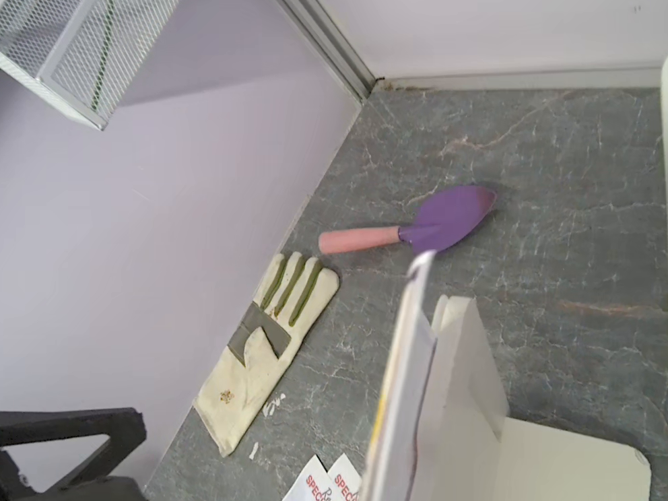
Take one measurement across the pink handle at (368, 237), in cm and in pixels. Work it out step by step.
Physical size ≈ 9.7 cm
Edges: (319, 244), (399, 234)
Size in pixels = √((399 − 319)² + (244 − 234)²) = 81 px
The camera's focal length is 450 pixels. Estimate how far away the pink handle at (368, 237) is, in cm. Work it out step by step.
Distance = focal length × physical size ÷ size in pixels = 450 × 9.7 ÷ 81 = 53.9 cm
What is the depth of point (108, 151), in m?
0.55
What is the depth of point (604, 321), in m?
0.34
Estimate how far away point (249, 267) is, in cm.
69.4
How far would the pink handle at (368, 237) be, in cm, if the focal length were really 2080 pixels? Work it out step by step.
Distance = focal length × physical size ÷ size in pixels = 2080 × 9.7 ÷ 81 = 249.1 cm
